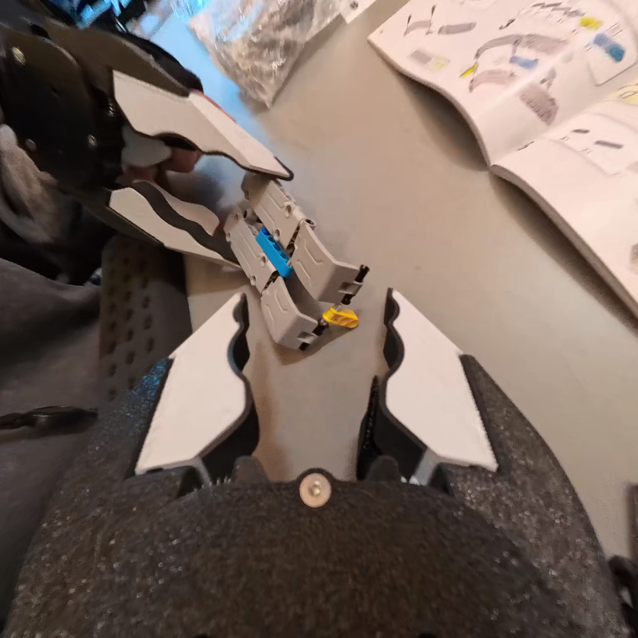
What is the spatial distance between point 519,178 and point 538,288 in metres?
0.056

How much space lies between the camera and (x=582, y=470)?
105 millimetres

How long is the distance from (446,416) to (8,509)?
0.264m

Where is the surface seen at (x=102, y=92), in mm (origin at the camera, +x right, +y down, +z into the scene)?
(-121, -127, 150)

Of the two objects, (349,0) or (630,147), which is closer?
(630,147)

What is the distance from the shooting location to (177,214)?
192 millimetres

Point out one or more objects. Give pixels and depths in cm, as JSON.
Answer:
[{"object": "blue beam", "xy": [272, 254], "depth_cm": 16.5}]

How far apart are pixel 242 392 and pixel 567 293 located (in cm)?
14.6

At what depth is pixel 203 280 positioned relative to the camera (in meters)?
0.239

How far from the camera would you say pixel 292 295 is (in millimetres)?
188

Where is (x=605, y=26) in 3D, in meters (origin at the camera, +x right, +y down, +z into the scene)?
(0.135, -0.138, 0.126)

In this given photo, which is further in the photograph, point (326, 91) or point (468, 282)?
point (326, 91)

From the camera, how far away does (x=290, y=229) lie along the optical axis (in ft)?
0.496

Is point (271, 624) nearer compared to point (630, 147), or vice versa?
point (271, 624)

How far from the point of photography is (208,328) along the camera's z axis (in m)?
0.103

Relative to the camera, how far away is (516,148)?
14.5 centimetres

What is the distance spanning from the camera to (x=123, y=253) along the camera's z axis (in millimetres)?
274

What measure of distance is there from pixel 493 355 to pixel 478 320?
0.018 m
